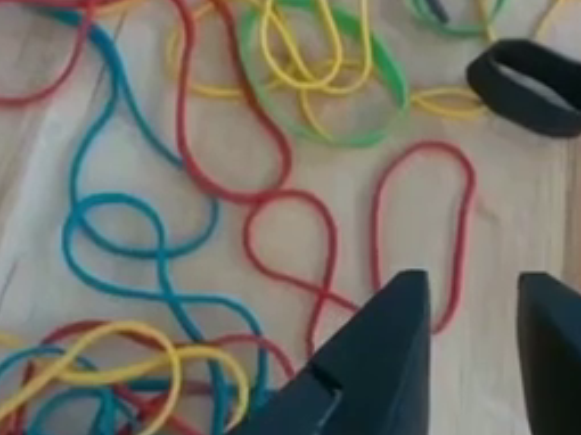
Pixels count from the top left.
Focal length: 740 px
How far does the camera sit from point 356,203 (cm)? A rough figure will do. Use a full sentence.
Looking through the camera, point 356,203 is about 25cm away.
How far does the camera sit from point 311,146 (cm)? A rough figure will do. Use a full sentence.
Looking through the camera, point 311,146 is about 25cm away.
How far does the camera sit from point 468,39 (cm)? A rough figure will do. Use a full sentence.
Looking through the camera, point 468,39 is about 28cm away.
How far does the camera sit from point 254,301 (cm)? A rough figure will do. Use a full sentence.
Looking through the camera, point 254,301 is about 23cm away.
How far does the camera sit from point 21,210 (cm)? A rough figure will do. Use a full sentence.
Looking through the camera, point 21,210 is about 23cm away.
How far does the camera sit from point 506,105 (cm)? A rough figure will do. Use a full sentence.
Looking through the camera, point 506,105 is about 26cm away.
